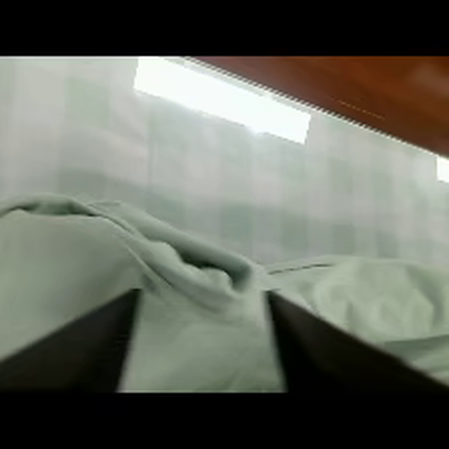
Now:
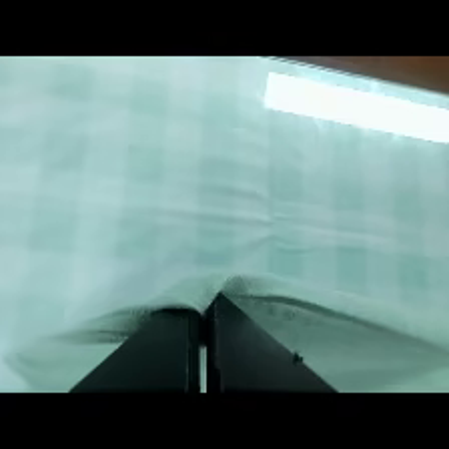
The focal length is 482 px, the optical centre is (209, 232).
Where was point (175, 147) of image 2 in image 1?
[13, 148]
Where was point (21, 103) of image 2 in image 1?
out of view
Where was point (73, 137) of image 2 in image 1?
out of view
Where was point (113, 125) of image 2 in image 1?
out of view
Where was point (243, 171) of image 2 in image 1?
[107, 185]
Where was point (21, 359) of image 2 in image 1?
out of view
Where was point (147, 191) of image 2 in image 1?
out of view
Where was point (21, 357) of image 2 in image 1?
out of view
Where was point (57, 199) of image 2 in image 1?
out of view
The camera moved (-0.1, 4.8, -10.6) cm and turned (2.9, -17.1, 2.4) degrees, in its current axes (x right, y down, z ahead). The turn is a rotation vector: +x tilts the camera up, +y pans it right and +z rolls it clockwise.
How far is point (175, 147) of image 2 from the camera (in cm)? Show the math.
In image 1: (13, 148)
Lens distortion: small
With the camera's turn undone = (13, 148) rotated by (-2.9, 17.1, -2.4) degrees = (165, 183)
Shift in y = 183 - 147 = 36 px
Pixels from centre = 183 - 232 = -49 px
Depth = (focal length * move down - pixels from centre * move ahead) / shift = (482 * 4.8 - (-49) * (-10.6)) / 36 = (2313.6 - 519.4) / 36 = 1794.2 / 36 = 49.8 cm
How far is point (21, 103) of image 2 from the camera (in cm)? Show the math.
In image 1: out of view, so can't triangulate
Depth ~ 46.3 cm
